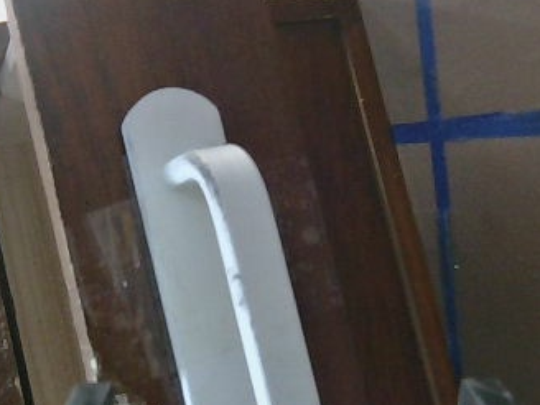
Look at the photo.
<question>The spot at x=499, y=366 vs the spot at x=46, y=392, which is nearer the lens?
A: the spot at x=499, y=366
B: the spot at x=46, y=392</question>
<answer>B</answer>
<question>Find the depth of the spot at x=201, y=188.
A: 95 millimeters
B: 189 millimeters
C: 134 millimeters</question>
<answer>B</answer>
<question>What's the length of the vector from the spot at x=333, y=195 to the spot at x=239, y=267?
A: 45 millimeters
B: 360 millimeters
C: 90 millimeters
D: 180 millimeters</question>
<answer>D</answer>
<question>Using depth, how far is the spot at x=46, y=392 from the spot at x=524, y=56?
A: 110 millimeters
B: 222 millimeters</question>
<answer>B</answer>
